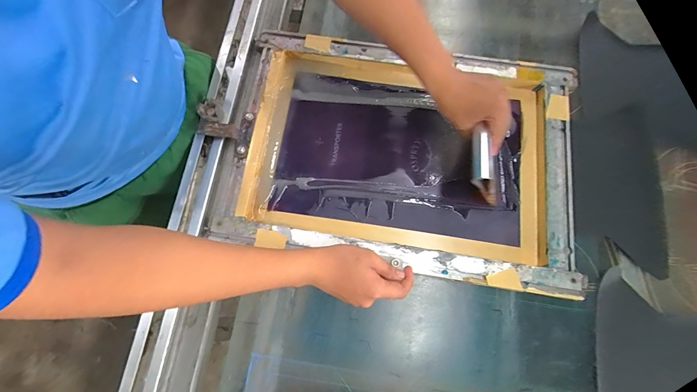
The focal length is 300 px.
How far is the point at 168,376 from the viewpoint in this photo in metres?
0.445

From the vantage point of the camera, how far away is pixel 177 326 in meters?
0.455

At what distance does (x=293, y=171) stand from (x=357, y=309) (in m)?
0.250

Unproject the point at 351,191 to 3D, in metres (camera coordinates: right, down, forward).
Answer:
(0.004, -0.008, 0.512)

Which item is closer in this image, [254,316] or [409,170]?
[254,316]

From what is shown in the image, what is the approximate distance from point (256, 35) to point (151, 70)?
0.328 metres

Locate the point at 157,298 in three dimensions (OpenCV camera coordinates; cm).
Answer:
(-17.0, 9.1, 26.8)

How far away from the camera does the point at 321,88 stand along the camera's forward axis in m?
0.562

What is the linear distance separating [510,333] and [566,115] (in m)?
0.366

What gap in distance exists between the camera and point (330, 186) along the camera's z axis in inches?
20.28

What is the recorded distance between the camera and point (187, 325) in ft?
1.516

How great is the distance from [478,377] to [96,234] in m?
0.505

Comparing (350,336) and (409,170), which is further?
(409,170)

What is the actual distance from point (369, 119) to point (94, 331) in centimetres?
140.6

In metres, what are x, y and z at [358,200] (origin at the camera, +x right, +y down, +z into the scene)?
(0.016, 0.008, 0.508)

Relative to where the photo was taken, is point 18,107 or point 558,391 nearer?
point 18,107

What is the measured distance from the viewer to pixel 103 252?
253mm

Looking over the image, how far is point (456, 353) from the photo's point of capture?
0.449 meters

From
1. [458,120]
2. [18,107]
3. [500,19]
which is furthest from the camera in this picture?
[500,19]

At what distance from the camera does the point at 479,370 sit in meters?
0.444

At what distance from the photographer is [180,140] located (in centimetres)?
49.5

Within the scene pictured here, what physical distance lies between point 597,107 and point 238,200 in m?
0.695

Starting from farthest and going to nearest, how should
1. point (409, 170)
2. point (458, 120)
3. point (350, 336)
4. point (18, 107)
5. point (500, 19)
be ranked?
point (500, 19), point (409, 170), point (350, 336), point (458, 120), point (18, 107)
